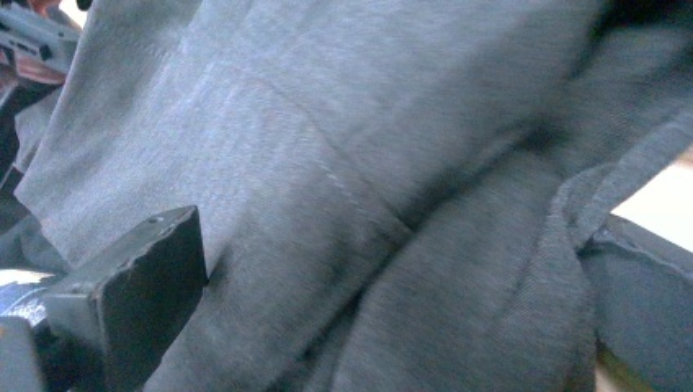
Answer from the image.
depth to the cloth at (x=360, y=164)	0.082m
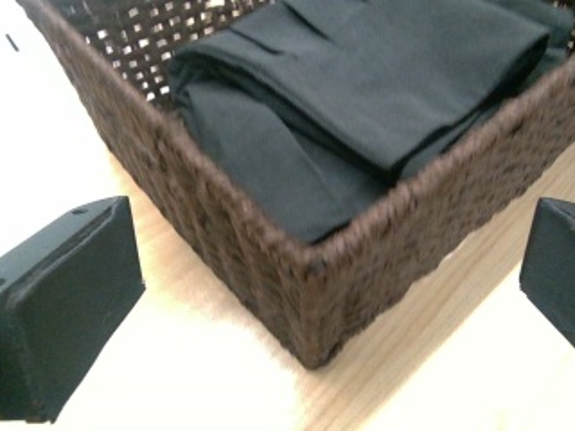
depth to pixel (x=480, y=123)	0.273m
